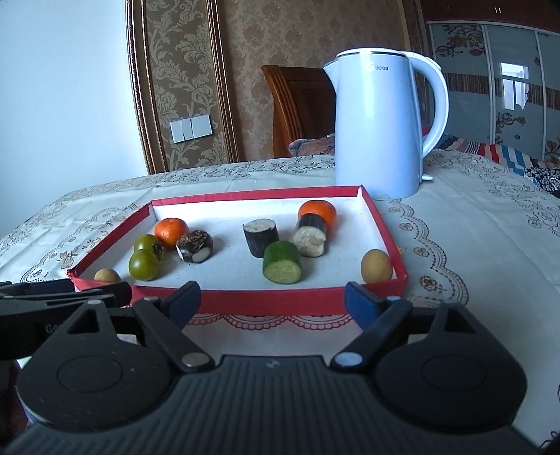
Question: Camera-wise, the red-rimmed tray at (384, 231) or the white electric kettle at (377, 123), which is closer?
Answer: Closer: the red-rimmed tray

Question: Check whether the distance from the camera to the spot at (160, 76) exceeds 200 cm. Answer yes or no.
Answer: No

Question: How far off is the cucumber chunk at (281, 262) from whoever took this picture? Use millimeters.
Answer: I'd estimate 207 mm.

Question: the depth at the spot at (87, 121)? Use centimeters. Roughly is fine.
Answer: Close to 80 cm.

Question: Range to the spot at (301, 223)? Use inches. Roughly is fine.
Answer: That's 10 in.

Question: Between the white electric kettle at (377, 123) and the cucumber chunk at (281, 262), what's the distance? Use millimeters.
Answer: Around 265 mm.

